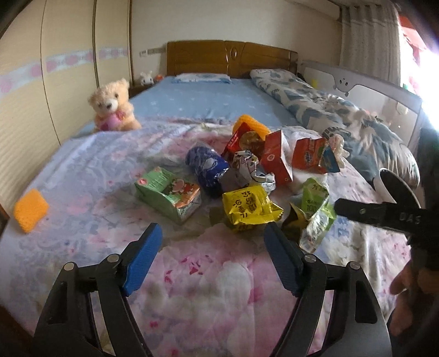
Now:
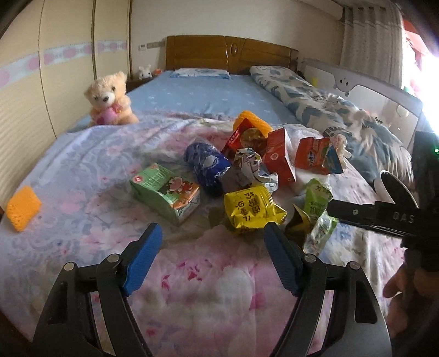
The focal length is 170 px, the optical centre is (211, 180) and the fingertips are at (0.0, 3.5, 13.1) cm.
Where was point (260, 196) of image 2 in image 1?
[256, 194]
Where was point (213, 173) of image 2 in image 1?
[212, 174]
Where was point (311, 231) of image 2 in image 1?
[306, 227]
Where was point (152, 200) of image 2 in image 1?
[155, 201]
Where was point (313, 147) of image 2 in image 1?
[309, 147]
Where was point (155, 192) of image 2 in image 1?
[159, 193]
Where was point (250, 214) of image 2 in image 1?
[247, 211]
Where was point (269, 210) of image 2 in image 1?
[265, 207]
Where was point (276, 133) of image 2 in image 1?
[273, 135]
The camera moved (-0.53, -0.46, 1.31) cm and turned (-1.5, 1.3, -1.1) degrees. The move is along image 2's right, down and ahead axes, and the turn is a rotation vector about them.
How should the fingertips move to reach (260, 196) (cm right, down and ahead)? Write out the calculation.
Match in image 1: (256, 194)
Lens distortion: small
With the camera's turn undone = (256, 194) rotated by (1.5, -1.3, 1.1) degrees = (252, 190)
Parallax in x = 252 - 260 = -8 px, too small to triangulate
Estimated depth ≈ 17.1 cm
Right of the camera ≈ 5.1 cm
Down from the camera ≈ 1.7 cm
From the fingertips = (right, down, depth) - fingertips = (5.1, 1.7, 17.1) - (0.0, 3.5, 13.1) = (5.1, -1.8, 4.0) cm
Between the fingers? no
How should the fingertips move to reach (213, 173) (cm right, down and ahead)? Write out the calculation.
Match in image 1: (212, 174)
Lens distortion: small
With the camera's turn undone = (212, 174) rotated by (1.5, -1.3, 1.1) degrees = (208, 170)
Parallax in x = 208 - 213 = -5 px, too small to triangulate
Estimated depth ≈ 19.7 cm
Right of the camera = (x - centre x) · depth / focal length = (213 - 211) · 19.7 / 170 = 0.2 cm
Down from the camera = (y - centre y) · depth / focal length = (173 - 180) · 19.7 / 170 = -0.8 cm
From the fingertips = (right, down, depth) - fingertips = (0.2, -0.8, 19.7) - (0.0, 3.5, 13.1) = (0.2, -4.3, 6.6) cm
Between the fingers? no
